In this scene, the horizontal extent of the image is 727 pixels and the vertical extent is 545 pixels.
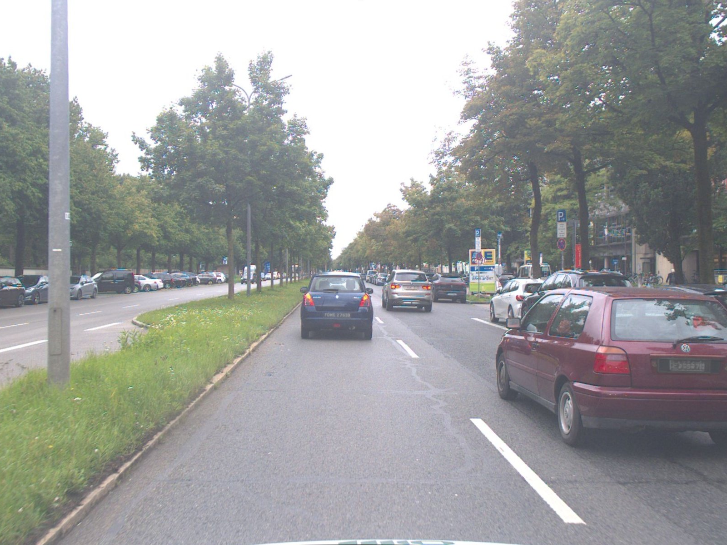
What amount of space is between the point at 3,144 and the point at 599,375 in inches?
1441

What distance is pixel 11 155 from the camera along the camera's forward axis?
36344mm

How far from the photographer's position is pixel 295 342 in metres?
16.0

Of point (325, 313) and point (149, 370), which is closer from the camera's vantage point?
point (149, 370)

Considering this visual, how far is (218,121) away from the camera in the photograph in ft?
94.0

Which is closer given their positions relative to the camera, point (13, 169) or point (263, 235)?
point (13, 169)

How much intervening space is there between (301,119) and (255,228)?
12.9m

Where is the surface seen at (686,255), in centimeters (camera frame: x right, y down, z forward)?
(2650, -138, 6043)

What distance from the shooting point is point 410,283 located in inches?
1147

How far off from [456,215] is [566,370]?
42897 mm

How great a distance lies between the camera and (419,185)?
51995 millimetres

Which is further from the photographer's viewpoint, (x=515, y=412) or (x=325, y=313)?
(x=325, y=313)

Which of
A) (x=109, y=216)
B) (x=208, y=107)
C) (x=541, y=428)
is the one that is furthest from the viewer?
(x=109, y=216)

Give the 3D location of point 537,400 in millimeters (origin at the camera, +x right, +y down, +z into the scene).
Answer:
(2055, 1440, 8689)

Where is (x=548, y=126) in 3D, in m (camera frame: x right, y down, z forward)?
(5.75, -4.34, 22.90)

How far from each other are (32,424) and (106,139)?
2150 inches

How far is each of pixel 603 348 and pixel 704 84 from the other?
1116cm

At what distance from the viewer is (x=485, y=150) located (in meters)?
25.9

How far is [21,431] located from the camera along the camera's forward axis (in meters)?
5.13

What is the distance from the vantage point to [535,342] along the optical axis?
7.86m

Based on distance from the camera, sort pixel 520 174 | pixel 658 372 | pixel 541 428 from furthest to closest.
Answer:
1. pixel 520 174
2. pixel 541 428
3. pixel 658 372

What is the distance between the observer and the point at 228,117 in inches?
1125

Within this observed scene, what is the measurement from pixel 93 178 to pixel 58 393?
44494 mm
